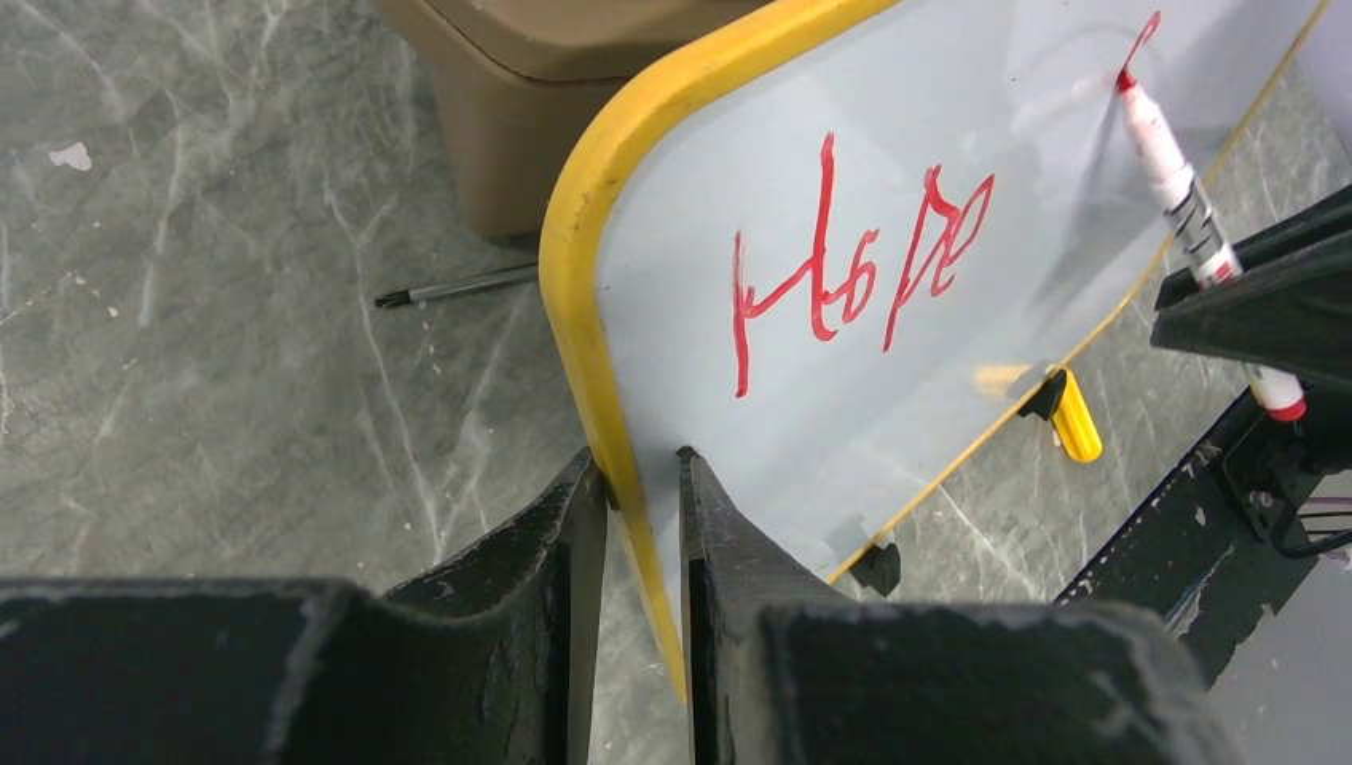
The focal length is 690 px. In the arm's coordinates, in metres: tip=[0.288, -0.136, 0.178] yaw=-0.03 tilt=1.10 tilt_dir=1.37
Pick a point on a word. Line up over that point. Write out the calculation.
Word: pixel (748, 309)
Spot straight below the gripper: (533, 491)
Gap right in the image: about 0.008 m
Gap up in the image: about 0.026 m
Image right, in the arm's axes = (cos(yaw), sin(yaw)) = (cos(-0.03), sin(-0.03)) = (1.000, -0.030)
Image up, in the arm's axes = (-sin(yaw), cos(yaw)) = (0.030, 1.000)
Move = gap right * image right + gap up * image up = 0.008 * (1.000, -0.030) + 0.026 * (0.030, 1.000) = (0.009, 0.026) m
Goal = tip + move = (0.288, -0.136) + (0.009, 0.026) = (0.297, -0.110) m
Length of the move = sqrt(0.009^2 + 0.026^2) = 0.028 m
Lined up before moving (within 0.02 m)? 0.028 >= 0.02, so no
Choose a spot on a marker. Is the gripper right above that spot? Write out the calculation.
Marker: pixel (1214, 263)
Spot straight below the gripper: (533, 491)
Gap right in the image: about 0.163 m
Gap up in the image: about 0.063 m
Image right, in the arm's axes = (cos(yaw), sin(yaw)) = (cos(-0.03), sin(-0.03)) = (1.000, -0.030)
Image up, in the arm's axes = (-sin(yaw), cos(yaw)) = (0.030, 1.000)
Move = gap right * image right + gap up * image up = 0.163 * (1.000, -0.030) + 0.063 * (0.030, 1.000) = (0.165, 0.058) m
Goal = tip + move = (0.288, -0.136) + (0.165, 0.058) = (0.453, -0.078) m
Length of the move = sqrt(0.165^2 + 0.058^2) = 0.175 m
Lined up (within 0.02 m)? 0.175 >= 0.02, so no
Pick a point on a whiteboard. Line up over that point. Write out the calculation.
Whiteboard: pixel (941, 118)
Spot straight below the gripper: (533, 491)
Gap right in the image: about 0.041 m
Gap up in the image: about 0.064 m
Image right, in the arm's axes = (cos(yaw), sin(yaw)) = (cos(-0.03), sin(-0.03)) = (1.000, -0.030)
Image up, in the arm's axes = (-sin(yaw), cos(yaw)) = (0.030, 1.000)
Move = gap right * image right + gap up * image up = 0.041 * (1.000, -0.030) + 0.064 * (0.030, 1.000) = (0.043, 0.063) m
Goal = tip + move = (0.288, -0.136) + (0.043, 0.063) = (0.331, -0.073) m
Length of the move = sqrt(0.043^2 + 0.063^2) = 0.076 m
Lined up before moving (within 0.02 m)? 0.076 >= 0.02, so no
